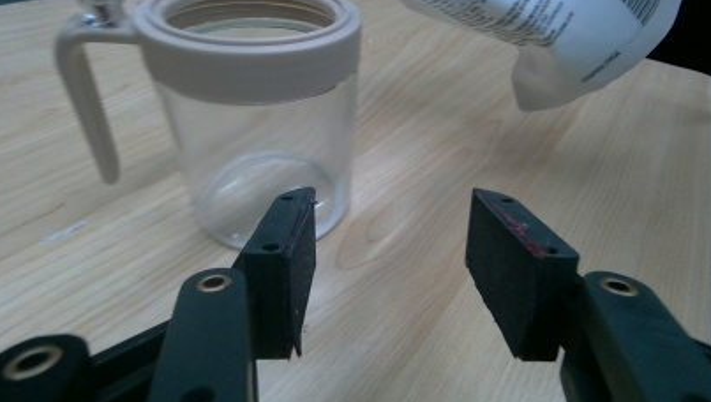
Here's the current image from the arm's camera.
1. For this image, determine the depth of the surface at (558, 383). A rough figure will do. Answer in a sentence.
It's roughly 14cm from the lens.
2. For this image, determine the depth of the surface at (560, 274). A rough figure will do. Answer in a sentence.
It's roughly 7cm from the lens.
3. For this image, determine the depth of the surface at (697, 81). A rough figure will do. Answer in a sentence.
It's roughly 35cm from the lens.
4. For this image, determine the depth of the surface at (561, 6). A rough figure will do. Answer in a sentence.
It's roughly 17cm from the lens.
